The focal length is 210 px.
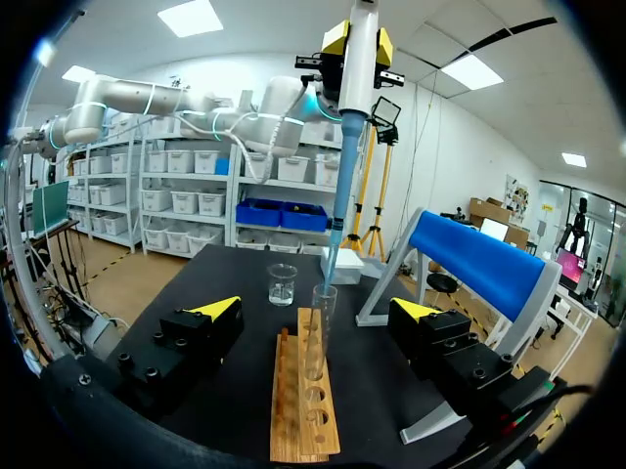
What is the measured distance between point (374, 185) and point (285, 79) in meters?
2.22

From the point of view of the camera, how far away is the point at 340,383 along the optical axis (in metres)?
0.26

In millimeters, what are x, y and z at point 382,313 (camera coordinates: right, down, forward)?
(163, 210, 466)

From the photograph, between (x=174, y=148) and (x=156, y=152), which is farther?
(x=174, y=148)

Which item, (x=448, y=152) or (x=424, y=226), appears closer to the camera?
(x=424, y=226)

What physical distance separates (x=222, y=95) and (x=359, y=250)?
241.0 cm

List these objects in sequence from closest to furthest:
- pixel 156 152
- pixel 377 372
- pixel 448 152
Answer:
pixel 377 372 → pixel 156 152 → pixel 448 152

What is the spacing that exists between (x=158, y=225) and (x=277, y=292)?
94.65 inches

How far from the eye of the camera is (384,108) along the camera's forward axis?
150.3 cm

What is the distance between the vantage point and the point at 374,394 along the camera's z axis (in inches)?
9.29

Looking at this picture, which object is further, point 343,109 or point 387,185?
point 387,185

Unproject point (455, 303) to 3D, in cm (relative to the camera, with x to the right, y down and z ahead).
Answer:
(155.6, 84.1, 183.6)

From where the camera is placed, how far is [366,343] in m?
0.36

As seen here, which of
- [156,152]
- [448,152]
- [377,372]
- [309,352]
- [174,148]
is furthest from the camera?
[448,152]

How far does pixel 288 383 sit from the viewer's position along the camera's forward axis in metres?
0.24

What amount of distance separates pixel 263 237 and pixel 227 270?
5.306ft

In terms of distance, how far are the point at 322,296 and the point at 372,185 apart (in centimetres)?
240.9

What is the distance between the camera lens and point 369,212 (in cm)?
249.1

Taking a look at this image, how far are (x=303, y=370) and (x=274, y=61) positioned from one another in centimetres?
286.1

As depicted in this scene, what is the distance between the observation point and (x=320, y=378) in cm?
19.4

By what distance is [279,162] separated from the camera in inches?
69.66

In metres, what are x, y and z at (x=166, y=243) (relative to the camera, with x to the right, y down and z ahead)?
(-1.664, 0.165, 1.841)

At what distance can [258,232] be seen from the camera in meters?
2.18
